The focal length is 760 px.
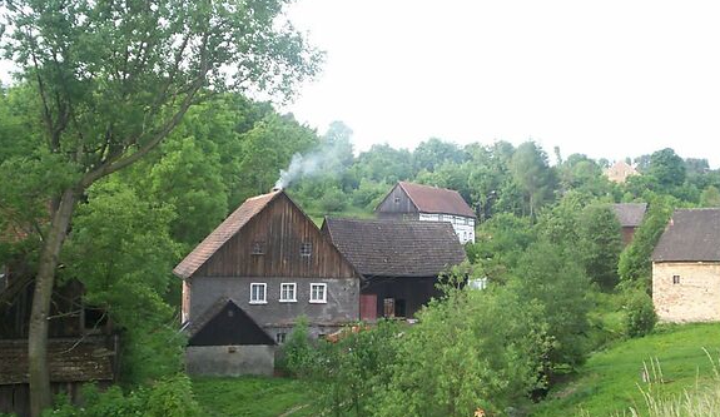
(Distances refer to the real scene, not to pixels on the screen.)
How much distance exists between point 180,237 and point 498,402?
75.3 ft

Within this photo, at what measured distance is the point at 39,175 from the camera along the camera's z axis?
1501 centimetres

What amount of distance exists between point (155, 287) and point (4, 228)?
13.3 feet

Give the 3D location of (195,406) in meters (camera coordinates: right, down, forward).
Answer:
(-3.32, 4.01, 15.48)

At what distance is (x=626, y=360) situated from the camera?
27.3 meters

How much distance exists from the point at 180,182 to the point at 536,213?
4435 centimetres

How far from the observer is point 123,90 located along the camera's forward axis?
52.4ft

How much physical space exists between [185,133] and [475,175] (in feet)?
142

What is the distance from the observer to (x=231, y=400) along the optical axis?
2170 centimetres

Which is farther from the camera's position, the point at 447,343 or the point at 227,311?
the point at 227,311

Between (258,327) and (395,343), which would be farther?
(258,327)

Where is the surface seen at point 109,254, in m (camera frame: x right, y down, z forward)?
(-5.50, 1.02, 16.75)

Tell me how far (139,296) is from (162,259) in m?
1.41

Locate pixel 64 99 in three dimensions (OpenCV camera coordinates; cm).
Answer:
(-601, -222, 1550)

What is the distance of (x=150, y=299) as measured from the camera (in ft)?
57.8

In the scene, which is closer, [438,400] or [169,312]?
[438,400]

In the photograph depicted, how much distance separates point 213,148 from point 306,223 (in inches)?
354

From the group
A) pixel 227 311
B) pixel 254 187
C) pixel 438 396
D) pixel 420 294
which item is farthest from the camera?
pixel 254 187

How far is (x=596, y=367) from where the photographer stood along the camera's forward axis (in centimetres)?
2657

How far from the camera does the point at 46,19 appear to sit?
1422 cm

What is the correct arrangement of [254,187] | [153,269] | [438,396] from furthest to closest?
[254,187] > [153,269] > [438,396]

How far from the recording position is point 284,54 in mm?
17037

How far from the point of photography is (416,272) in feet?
112
